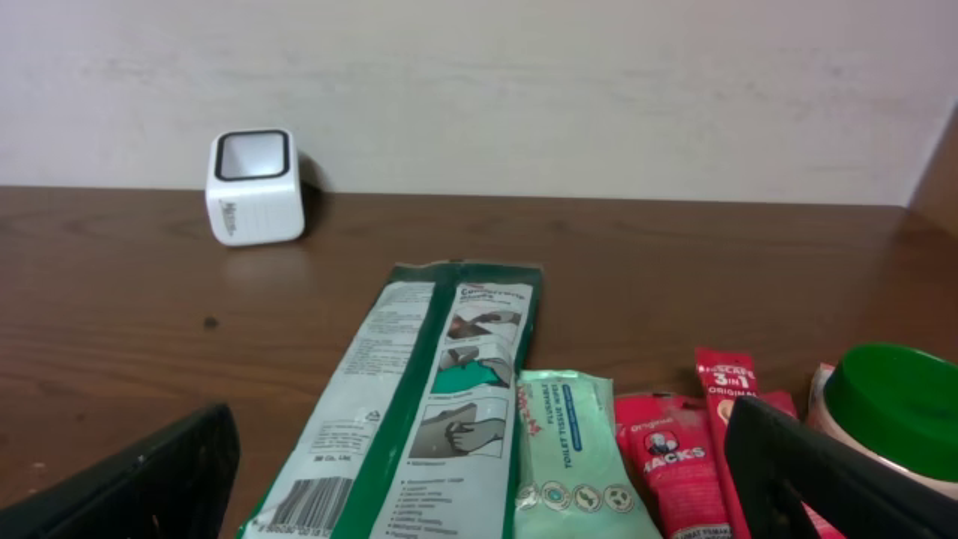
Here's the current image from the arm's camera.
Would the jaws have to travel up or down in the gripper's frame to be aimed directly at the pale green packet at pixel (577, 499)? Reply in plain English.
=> For pointing at the pale green packet at pixel (577, 499), the required vertical shift in the gripper's own frame is down.
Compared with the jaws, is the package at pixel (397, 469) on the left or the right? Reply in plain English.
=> The package at pixel (397, 469) is positioned to the gripper's left.
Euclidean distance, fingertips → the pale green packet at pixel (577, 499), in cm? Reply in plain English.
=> The separation between the fingertips and the pale green packet at pixel (577, 499) measures 16.2 cm.
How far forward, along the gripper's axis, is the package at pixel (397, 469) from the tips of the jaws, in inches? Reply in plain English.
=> The package at pixel (397, 469) lies ahead of the gripper tips, along the gripper axis, by 4.5 in.
